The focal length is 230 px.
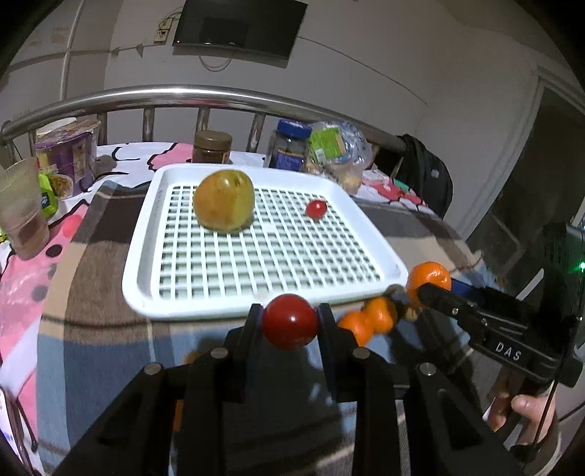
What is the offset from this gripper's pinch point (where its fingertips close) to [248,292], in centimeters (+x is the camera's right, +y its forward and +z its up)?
(-3.8, 7.7, -0.3)

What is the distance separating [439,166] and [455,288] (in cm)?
83.1

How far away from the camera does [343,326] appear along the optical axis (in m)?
0.198

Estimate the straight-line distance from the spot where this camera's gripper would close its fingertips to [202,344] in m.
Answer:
0.091

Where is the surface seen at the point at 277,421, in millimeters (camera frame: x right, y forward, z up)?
(-9, 137, -130)

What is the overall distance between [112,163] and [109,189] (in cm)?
13.6

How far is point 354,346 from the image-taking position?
8.2cm

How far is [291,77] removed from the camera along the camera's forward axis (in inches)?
47.31

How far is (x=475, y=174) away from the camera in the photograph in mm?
1272

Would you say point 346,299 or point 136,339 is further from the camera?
point 346,299

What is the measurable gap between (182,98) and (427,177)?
83.3 centimetres

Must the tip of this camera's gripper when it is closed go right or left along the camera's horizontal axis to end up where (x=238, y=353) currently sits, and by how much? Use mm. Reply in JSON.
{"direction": "left", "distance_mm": 18}

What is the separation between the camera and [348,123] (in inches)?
15.97

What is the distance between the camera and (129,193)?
0.269 metres

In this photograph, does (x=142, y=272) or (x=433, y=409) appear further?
(x=142, y=272)

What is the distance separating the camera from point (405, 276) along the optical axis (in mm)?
259

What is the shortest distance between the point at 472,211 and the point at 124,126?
268.1 cm

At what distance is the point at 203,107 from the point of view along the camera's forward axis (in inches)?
16.84

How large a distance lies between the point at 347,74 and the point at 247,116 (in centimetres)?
82.8

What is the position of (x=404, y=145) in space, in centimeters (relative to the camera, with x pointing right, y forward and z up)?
(41.0, 66.3, 38.0)

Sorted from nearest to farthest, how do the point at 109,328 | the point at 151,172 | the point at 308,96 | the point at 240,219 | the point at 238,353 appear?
the point at 238,353 → the point at 109,328 → the point at 240,219 → the point at 151,172 → the point at 308,96

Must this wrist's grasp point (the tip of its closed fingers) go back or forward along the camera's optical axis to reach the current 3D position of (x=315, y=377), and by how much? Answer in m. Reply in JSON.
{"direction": "forward", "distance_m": 0.043}

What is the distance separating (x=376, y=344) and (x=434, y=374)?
174mm

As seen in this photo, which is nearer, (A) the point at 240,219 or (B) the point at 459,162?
(A) the point at 240,219

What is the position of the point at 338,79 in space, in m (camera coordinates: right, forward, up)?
(0.359, 1.269, 1.266)

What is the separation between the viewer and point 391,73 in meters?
1.260

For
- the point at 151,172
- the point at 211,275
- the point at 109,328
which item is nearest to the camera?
the point at 109,328
